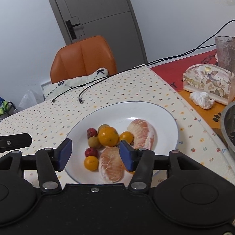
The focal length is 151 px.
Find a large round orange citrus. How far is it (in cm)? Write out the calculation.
Position in the image: (108, 136)
Opposite edges: (107, 126), (109, 146)
Apparent size = √((109 - 107)² + (146 - 126)²) = 20 px
Real size ≈ 3.6 cm
Depth = focal length × real size / apparent size = 151 × 3.6 / 20 = 27.2 cm
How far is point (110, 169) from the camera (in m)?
0.213
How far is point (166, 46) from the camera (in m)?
1.180
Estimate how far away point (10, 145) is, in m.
0.151
